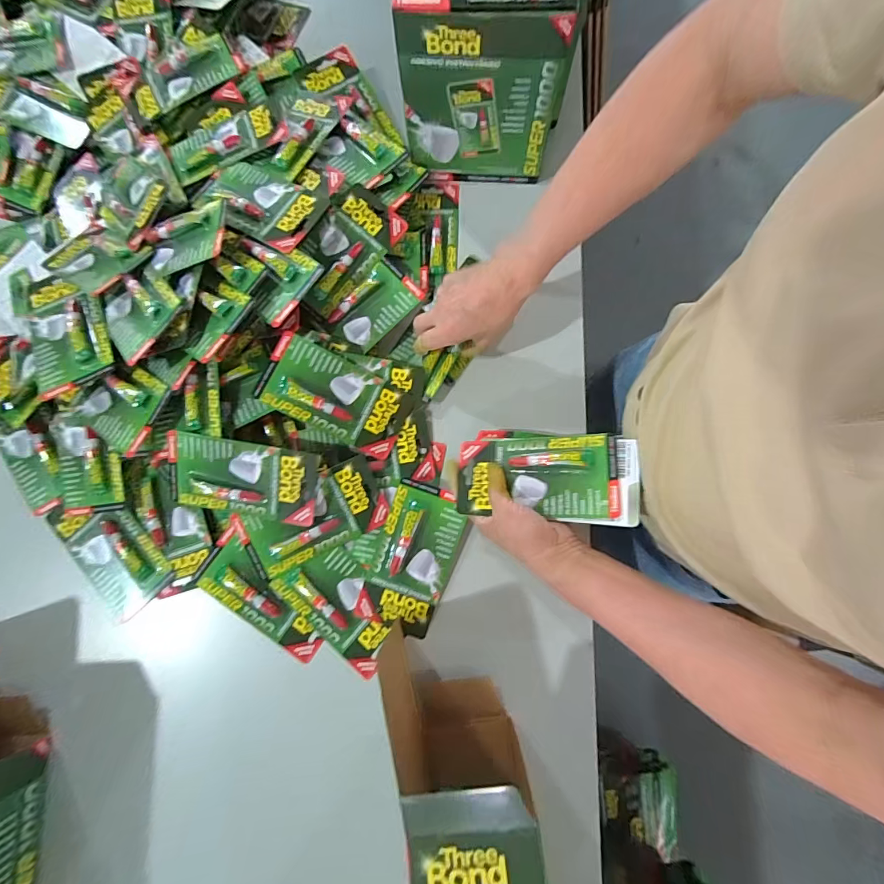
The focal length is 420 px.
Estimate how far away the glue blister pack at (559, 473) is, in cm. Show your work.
Opposite edges: (457, 469), (640, 482)
True size ≈ 19.3 cm
Size in pixels = √((640 − 457)² + (482 − 469)²) = 183 px
Depth = focal length × true size / size in pixels = 420 × 19.3 / 183 = 44.3 cm
